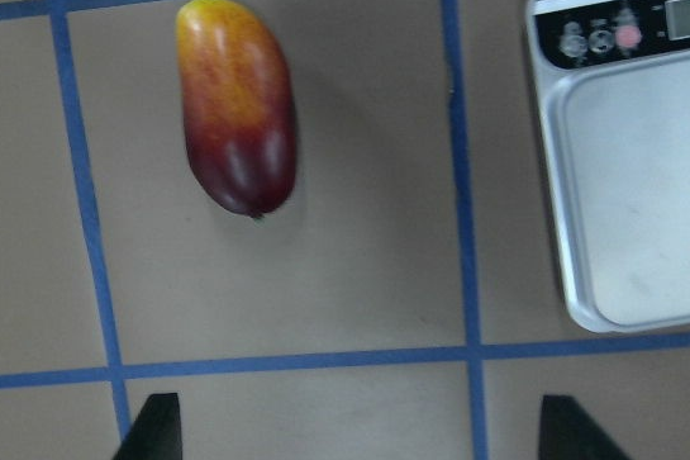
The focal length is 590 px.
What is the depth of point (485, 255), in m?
0.36
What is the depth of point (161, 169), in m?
0.36
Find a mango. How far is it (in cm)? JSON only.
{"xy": [238, 105], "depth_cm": 30.8}
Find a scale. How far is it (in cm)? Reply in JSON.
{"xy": [638, 207], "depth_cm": 33.2}
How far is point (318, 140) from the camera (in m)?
0.35
